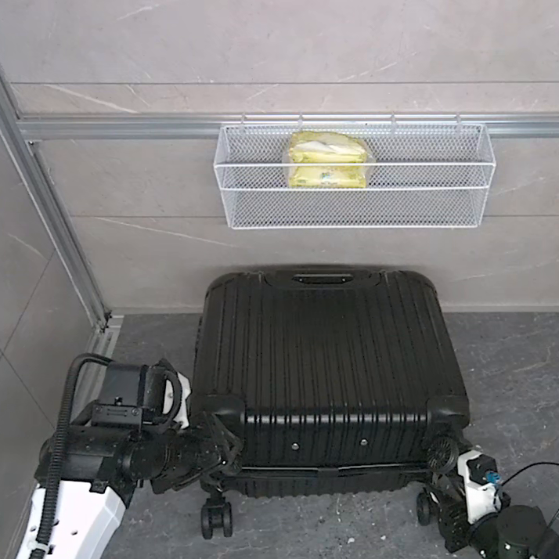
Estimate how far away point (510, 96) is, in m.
0.916
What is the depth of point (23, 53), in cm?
86.6
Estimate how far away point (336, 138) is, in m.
0.905
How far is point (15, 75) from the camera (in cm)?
88.7
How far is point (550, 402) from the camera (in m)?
1.089
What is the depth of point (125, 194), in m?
1.051
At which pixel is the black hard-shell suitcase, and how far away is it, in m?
(323, 394), 0.786 m
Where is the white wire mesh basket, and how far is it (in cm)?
(300, 174), 88.2 cm
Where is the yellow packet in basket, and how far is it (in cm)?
(317, 158), 89.5 cm
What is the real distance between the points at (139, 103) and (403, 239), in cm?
52.4
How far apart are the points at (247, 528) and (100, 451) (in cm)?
47.2
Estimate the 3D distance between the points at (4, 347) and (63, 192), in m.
0.310
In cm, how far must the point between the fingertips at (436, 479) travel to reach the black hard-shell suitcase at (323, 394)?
23.3
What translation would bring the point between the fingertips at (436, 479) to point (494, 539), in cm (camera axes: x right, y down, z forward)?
5.7, 5.4, -12.1
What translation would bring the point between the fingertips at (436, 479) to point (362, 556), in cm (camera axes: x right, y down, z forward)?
-11.3, 12.5, 2.1
